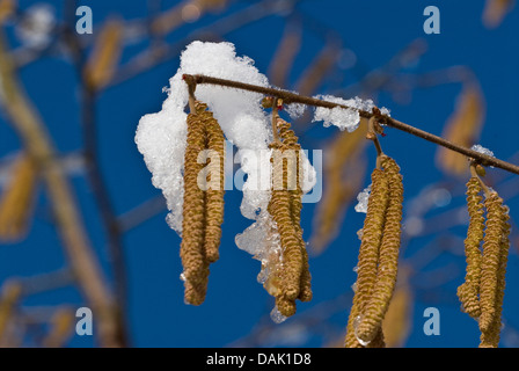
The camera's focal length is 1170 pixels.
Q: How far should the jaws open to grab the hanging catkin at x=202, y=203?
A: 0.9 centimetres.
Q: How far should the jaws open to grab the yellow catkin at x=195, y=217?
A: 0.5 centimetres.
Q: How long is the hanging catkin at x=202, y=203, measured along its longest visible side?
A: 4.7 centimetres.
Q: Straight-line distance, the hanging catkin at x=202, y=203 to the snowy clump on twig at x=228, y=116?
A: 7.0 centimetres.
Q: What depth would a depth sensor at the camera report for the hanging catkin at x=202, y=203?
A: 28.2 centimetres.
